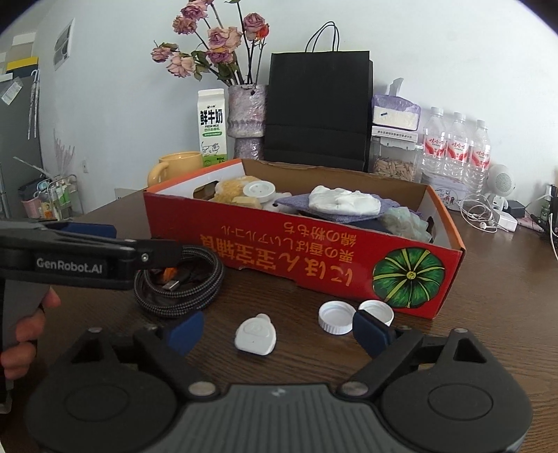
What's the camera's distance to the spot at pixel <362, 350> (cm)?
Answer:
17.3 cm
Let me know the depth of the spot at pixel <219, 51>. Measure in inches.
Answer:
18.0 in
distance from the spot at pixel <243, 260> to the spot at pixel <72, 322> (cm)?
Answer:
18.3 cm
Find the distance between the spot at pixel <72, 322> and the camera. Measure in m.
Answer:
0.177 m
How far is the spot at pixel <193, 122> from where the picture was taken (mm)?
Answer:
803 mm
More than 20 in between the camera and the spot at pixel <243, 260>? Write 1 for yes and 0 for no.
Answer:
0
